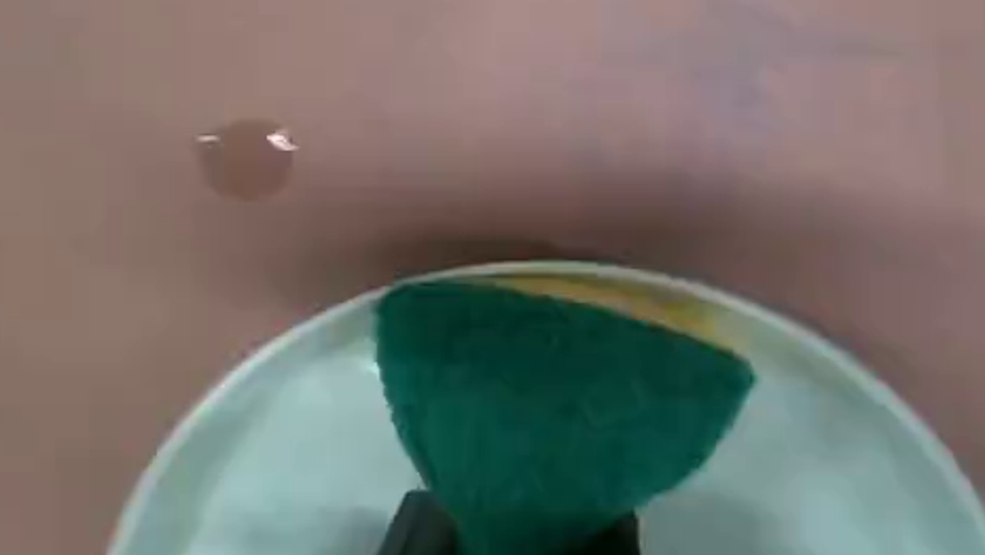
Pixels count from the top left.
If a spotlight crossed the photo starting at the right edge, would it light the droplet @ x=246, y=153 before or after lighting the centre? after
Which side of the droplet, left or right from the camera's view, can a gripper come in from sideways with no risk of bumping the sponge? left
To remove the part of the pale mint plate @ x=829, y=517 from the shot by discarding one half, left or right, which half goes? right
